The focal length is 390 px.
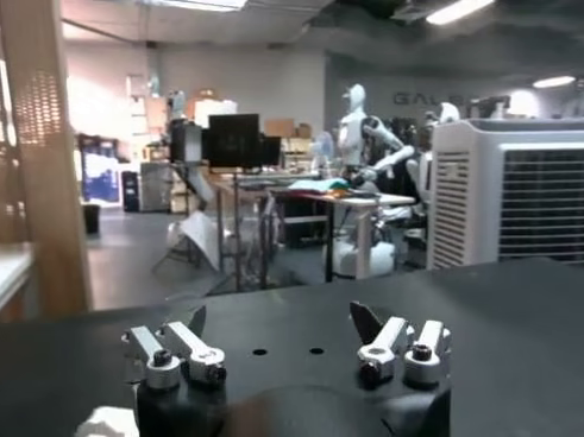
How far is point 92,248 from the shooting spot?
3988mm

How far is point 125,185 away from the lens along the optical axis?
20.354 ft

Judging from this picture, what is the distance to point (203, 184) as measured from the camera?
394.9 centimetres

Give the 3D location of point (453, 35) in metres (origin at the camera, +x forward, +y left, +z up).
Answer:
(6.892, -2.769, 3.154)

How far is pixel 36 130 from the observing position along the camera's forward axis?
1004 millimetres

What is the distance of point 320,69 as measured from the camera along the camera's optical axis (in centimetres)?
704.7

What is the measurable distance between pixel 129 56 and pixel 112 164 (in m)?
1.797

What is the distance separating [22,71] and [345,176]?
2.399m

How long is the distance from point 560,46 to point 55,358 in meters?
8.248

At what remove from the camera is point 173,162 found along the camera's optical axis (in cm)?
316.4

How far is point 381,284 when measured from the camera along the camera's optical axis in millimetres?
742

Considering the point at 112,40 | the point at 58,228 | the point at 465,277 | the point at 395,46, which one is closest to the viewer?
the point at 465,277

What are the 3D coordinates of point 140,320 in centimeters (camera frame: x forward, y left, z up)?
(57.3, 22.8, -15.3)

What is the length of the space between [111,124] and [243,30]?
2.687 m

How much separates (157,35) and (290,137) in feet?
9.109

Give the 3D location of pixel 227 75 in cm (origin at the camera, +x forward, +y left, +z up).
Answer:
(668.8, 111.6, 247.2)

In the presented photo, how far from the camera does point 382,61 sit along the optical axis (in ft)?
23.202

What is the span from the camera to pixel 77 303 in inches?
40.35

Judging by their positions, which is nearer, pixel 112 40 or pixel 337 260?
pixel 337 260

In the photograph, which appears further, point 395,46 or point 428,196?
point 395,46

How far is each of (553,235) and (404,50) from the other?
645.5cm

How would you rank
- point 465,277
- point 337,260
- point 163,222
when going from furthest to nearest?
1. point 163,222
2. point 337,260
3. point 465,277
